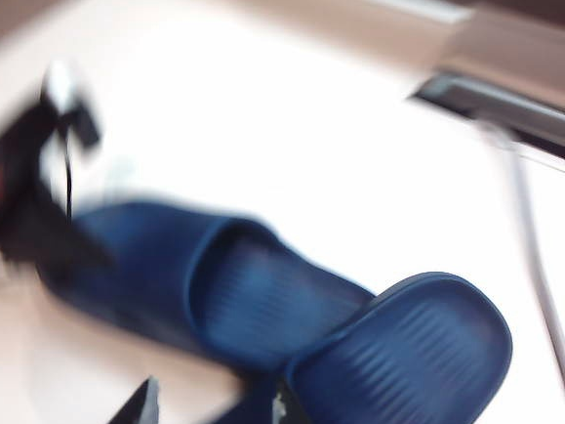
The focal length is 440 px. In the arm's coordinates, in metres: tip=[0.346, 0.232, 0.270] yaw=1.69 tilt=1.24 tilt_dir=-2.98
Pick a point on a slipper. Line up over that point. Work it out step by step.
Slipper: at (206, 284)
Spot straight below the gripper: below the image
Offset right in the image: about -0.056 m
Offset up in the image: about 0.136 m
Image right, in the arm's axes = (cos(yaw), sin(yaw)) = (cos(1.69), sin(1.69)) = (-0.119, 0.993)
Image up, in the arm's axes = (-sin(yaw), cos(yaw)) = (-0.993, -0.119)
Move = offset right * image right + offset up * image up = -0.056 * (-0.119, 0.993) + 0.136 * (-0.993, -0.119) = (-0.128, -0.072) m
New position = tip + move = (0.346, 0.232) + (-0.128, -0.072) = (0.218, 0.160) m
Length of the move = sqrt((-0.128)^2 + (-0.072)^2) = 0.147 m
Lined up before the move (within 0.02 m)? 0.147 >= 0.02, so no
